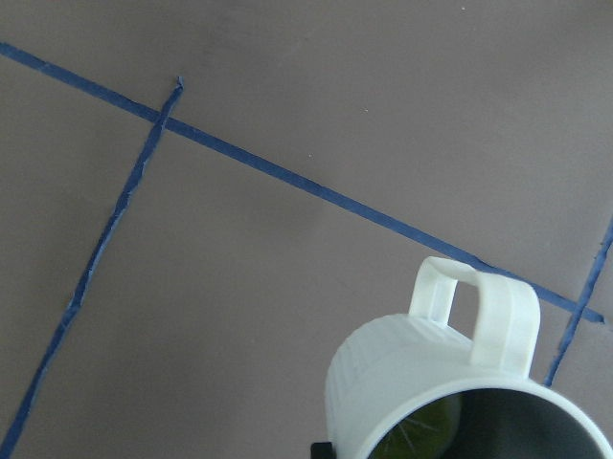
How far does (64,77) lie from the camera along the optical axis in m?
0.345

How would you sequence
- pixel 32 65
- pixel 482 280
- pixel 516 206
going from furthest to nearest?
1. pixel 516 206
2. pixel 32 65
3. pixel 482 280

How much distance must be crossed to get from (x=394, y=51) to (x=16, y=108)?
11.98 inches

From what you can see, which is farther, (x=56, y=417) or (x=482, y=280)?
(x=56, y=417)

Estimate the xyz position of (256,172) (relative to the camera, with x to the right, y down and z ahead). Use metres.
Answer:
(-0.041, -0.049, 0.365)

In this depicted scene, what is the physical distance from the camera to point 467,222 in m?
0.387

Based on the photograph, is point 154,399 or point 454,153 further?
point 454,153

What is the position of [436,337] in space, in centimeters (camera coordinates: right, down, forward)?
(5.4, 4.4, 18.6)

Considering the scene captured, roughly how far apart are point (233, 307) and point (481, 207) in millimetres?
229

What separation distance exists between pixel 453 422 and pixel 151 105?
30.6 cm

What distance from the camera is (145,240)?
0.355 m

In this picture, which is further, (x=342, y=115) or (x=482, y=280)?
(x=342, y=115)

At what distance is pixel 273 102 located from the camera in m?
0.365

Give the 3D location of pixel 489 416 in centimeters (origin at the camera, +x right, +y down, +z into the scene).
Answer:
(7.7, 7.8, 18.8)

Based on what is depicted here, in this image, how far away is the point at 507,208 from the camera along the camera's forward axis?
0.391 metres

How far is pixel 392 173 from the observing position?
378 mm

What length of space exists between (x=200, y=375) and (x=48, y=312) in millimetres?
128

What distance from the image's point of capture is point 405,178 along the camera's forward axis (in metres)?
0.380

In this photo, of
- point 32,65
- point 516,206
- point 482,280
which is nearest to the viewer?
point 482,280

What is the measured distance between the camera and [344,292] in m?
0.375

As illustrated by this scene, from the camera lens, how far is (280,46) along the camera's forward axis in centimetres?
36.4

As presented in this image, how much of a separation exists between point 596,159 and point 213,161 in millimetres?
339

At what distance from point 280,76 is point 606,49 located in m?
0.297
